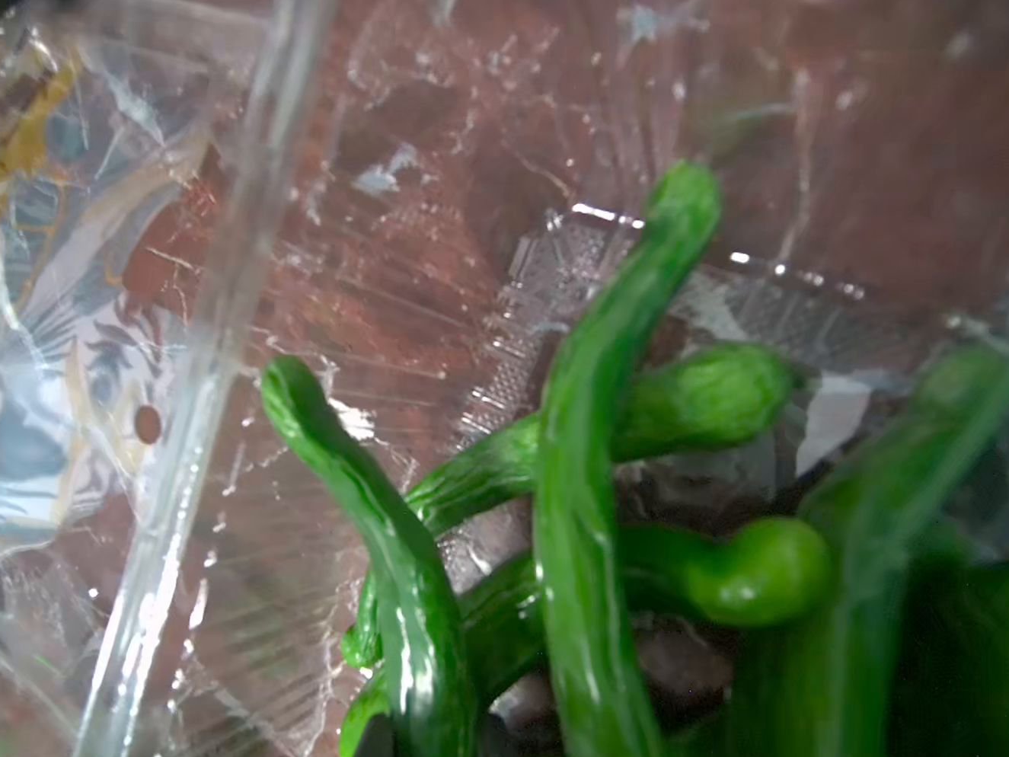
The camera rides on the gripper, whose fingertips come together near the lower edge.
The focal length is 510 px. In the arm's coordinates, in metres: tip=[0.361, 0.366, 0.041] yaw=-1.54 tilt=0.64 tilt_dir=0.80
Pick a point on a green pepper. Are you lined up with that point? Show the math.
Green pepper: at (432, 688)
Where the gripper would land if lowered vertically: (488, 678)
Error right in the image: about 0.010 m (measured in the arm's xy plane; from this camera angle, the point appears left of the landing spot)
Error up in the image: about 0.019 m
Image right, in the arm's axes = (cos(yaw), sin(yaw)) = (cos(-1.54), sin(-1.54)) = (0.031, -1.000)
Image up, in the arm's axes = (-sin(yaw), cos(yaw)) = (1.000, 0.031)
Move = error right * image right + error up * image up = 0.010 * (0.031, -1.000) + 0.019 * (1.000, 0.031) = (0.019, -0.009) m
Target = tip + move = (0.361, 0.366) + (0.019, -0.009) = (0.380, 0.357) m
Distance to move = sqrt(0.019^2 + (-0.009)^2) = 0.021 m
Lined up (within 0.02 m)? 0.021 >= 0.02, so no
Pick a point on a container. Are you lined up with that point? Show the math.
Container: at (940, 148)
Where the gripper would land if lowered vertically: (488, 678)
Error right in the image: about 0.075 m
Error up in the image: about 0.094 m
Image right, in the arm's axes = (cos(yaw), sin(yaw)) = (cos(-1.54), sin(-1.54)) = (0.031, -1.000)
Image up, in the arm's axes = (-sin(yaw), cos(yaw)) = (1.000, 0.031)
Move = error right * image right + error up * image up = 0.075 * (0.031, -1.000) + 0.094 * (1.000, 0.031) = (0.096, -0.072) m
Target = tip + move = (0.361, 0.366) + (0.096, -0.072) = (0.457, 0.294) m
Distance to move = sqrt(0.096^2 + (-0.072)^2) = 0.120 m
Lined up (within 0.02 m)? 0.120 >= 0.02, so no
